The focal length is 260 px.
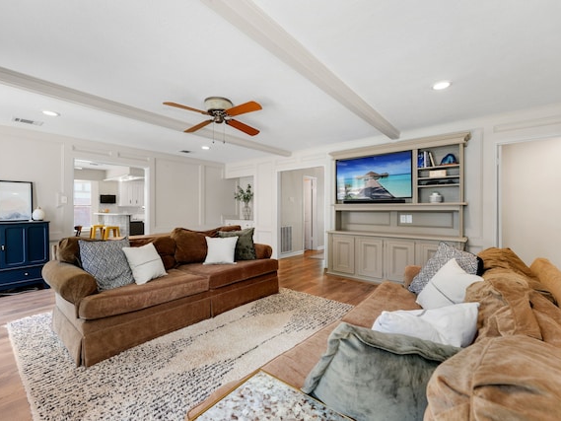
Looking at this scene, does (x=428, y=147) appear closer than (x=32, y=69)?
No

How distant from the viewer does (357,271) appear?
4517mm

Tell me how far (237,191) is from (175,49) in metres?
5.62

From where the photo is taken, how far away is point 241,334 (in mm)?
2497

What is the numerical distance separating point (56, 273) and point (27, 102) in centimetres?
224

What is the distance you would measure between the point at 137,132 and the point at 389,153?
4142 millimetres

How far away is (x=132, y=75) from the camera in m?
2.44

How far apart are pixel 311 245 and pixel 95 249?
581cm

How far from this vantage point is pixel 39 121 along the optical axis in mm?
3723

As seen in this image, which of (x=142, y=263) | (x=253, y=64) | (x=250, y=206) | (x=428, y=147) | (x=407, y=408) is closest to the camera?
(x=407, y=408)

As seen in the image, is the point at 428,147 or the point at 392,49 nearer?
the point at 392,49

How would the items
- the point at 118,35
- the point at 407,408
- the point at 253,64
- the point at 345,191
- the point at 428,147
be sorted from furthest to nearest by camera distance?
the point at 345,191 → the point at 428,147 → the point at 253,64 → the point at 118,35 → the point at 407,408

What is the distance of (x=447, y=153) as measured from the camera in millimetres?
3990

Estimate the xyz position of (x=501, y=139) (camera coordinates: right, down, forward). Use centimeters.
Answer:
(297, -96, 355)

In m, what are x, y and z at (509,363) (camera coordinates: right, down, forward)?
(0.46, 0.31, 0.53)

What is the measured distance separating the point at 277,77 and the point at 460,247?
10.8ft

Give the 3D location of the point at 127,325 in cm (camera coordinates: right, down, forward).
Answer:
(-130, 98, 222)

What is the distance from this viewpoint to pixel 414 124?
12.8 ft

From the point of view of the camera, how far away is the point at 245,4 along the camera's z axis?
1.57 meters

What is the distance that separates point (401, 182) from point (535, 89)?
6.06ft

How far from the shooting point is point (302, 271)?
5101mm

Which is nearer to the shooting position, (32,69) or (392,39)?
(392,39)

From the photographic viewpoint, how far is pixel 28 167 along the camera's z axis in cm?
411
